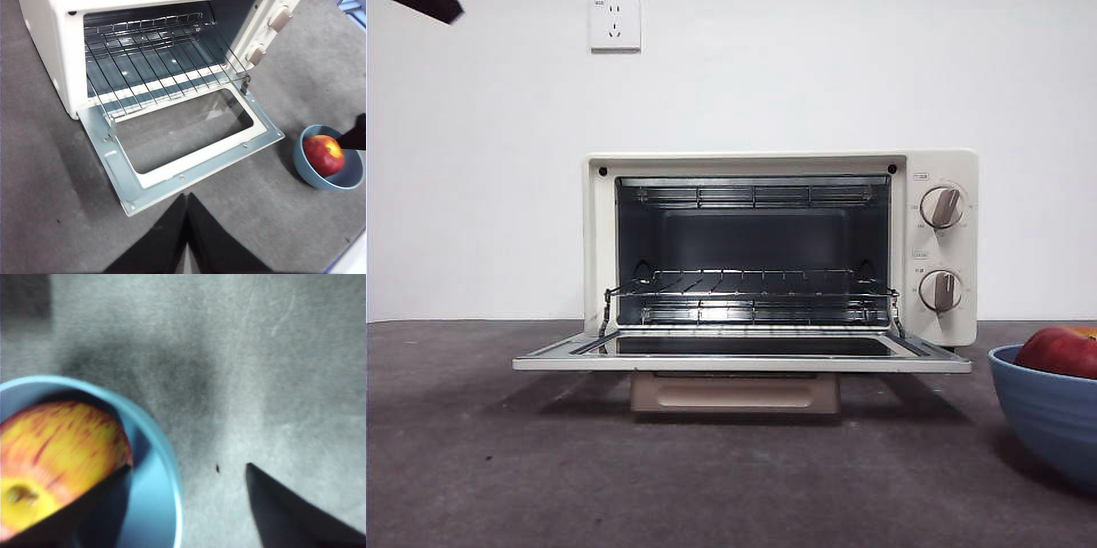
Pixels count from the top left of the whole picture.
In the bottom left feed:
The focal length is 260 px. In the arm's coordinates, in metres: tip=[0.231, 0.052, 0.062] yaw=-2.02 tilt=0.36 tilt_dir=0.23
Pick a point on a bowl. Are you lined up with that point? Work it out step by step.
Bowl: pixel (154, 484)
Going straight down, the gripper lands at: (189, 472)
Error right in the picture ≈ -0.027 m
Error up in the picture ≈ -0.017 m
Picture right, in the arm's axes = (cos(yaw), sin(yaw)) = (cos(-2.02), sin(-2.02)) = (-0.434, -0.901)
Picture up, in the arm's axes = (-sin(yaw), cos(yaw)) = (0.901, -0.434)
Move = error right · picture right + error up · picture up = -0.027 · (-0.434, -0.901) + (-0.017) · (0.901, -0.434) = (-0.004, 0.032) m
Target = tip + move = (0.231, 0.052) + (-0.004, 0.032) = (0.227, 0.084) m
Distance to move = √((-0.004)² + 0.032²) = 0.032 m
Lined up (within 0.02 m)? 0.032 ≥ 0.02, so no
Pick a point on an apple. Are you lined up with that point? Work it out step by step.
Apple: pixel (57, 439)
Going straight down, the gripper lands at: (189, 472)
Error right in the picture ≈ -0.052 m
Error up in the picture ≈ 0.018 m
Picture right, in the arm's axes = (cos(yaw), sin(yaw)) = (cos(-2.02), sin(-2.02)) = (-0.434, -0.901)
Picture up, in the arm's axes = (-sin(yaw), cos(yaw)) = (0.901, -0.434)
Move = error right · picture right + error up · picture up = -0.052 · (-0.434, -0.901) + 0.018 · (0.901, -0.434) = (0.039, 0.039) m
Target = tip + move = (0.231, 0.052) + (0.039, 0.039) = (0.270, 0.091) m
Distance to move = √(0.039² + 0.039²) = 0.055 m
Lined up (within 0.02 m)? 0.055 ≥ 0.02, so no
